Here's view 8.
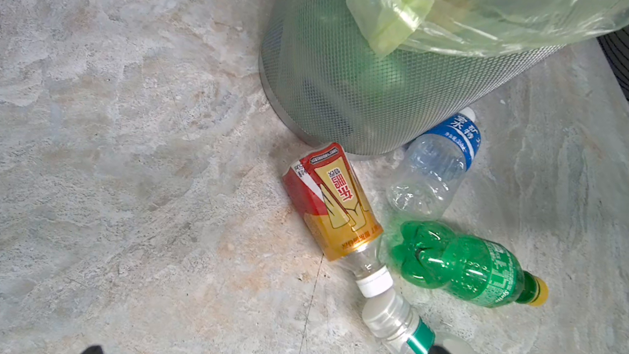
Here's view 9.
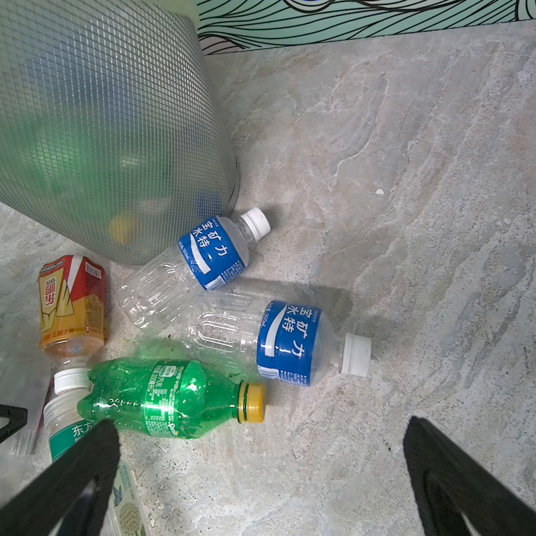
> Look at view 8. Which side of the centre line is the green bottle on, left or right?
right
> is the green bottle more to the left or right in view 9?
left
